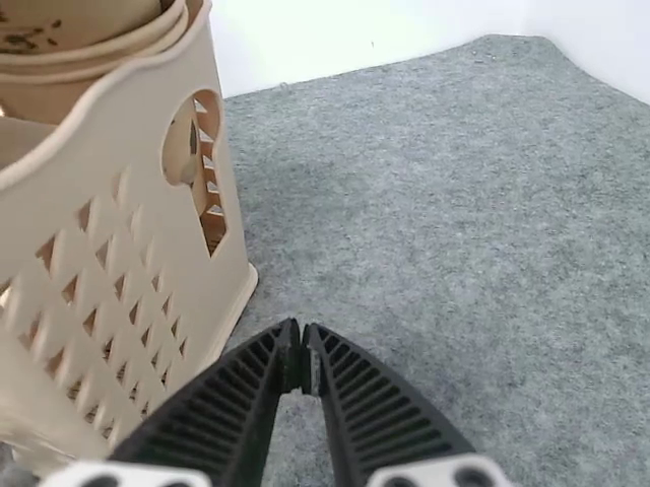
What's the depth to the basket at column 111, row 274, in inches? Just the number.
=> 6.1
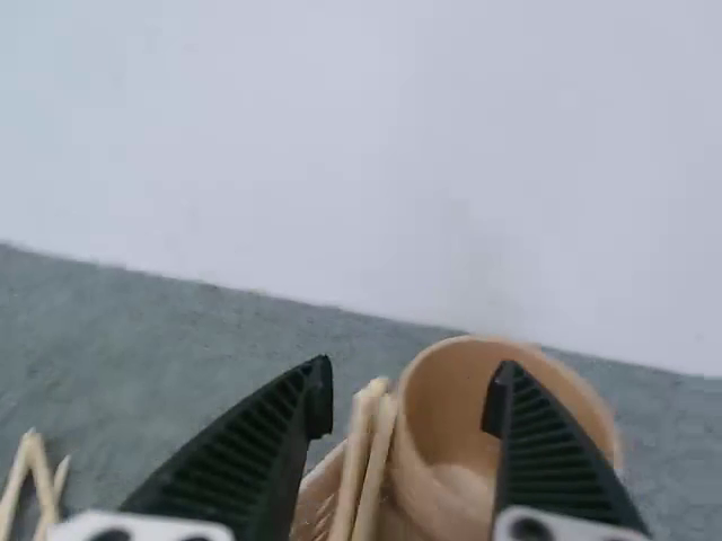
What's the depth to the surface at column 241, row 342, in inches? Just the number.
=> 16.1
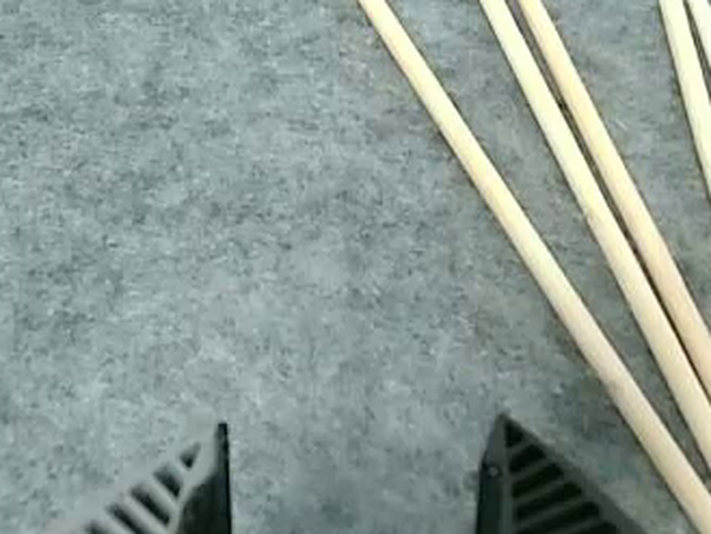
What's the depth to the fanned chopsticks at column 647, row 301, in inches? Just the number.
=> 8.2
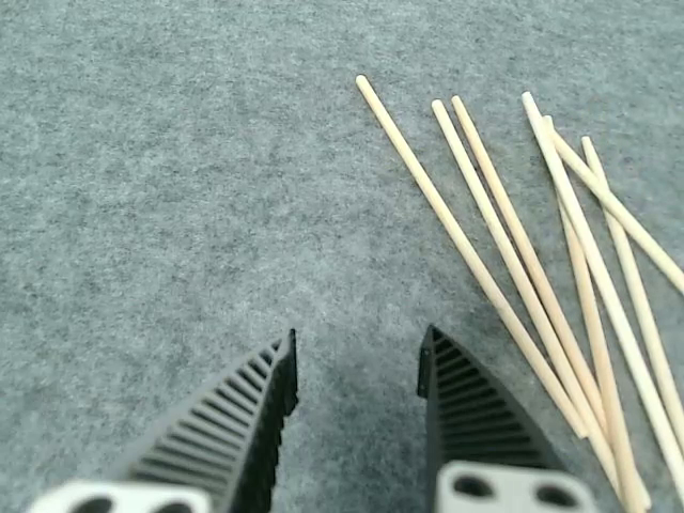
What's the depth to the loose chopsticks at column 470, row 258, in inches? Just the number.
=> 8.2
